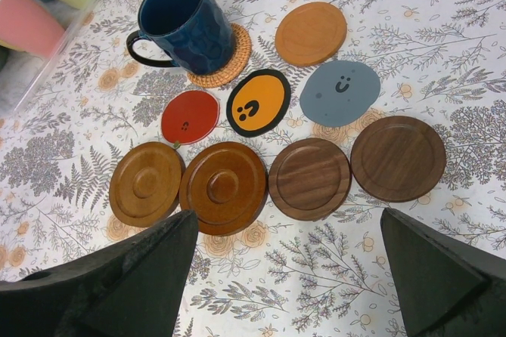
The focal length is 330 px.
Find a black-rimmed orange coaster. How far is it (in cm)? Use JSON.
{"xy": [262, 94], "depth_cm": 39.8}
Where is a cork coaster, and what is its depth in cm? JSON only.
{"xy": [312, 27], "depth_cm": 40.1}
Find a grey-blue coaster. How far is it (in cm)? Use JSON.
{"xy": [342, 90], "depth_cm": 36.8}
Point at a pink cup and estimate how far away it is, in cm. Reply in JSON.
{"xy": [17, 21], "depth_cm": 48.6}
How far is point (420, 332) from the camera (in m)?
0.106
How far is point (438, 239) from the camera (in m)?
0.105
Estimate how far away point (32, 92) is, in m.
0.553
